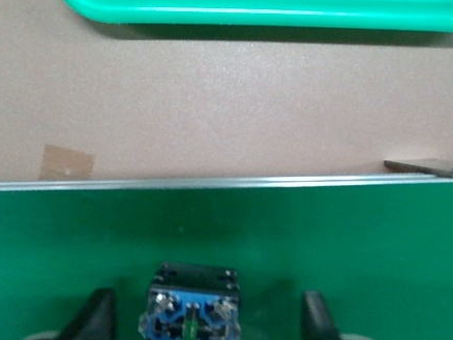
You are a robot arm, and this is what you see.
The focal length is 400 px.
Quick one: lateral offset from the jaws to the button at pixel [190, 320] (cm)? Just the number. Positive means right.
-0.5
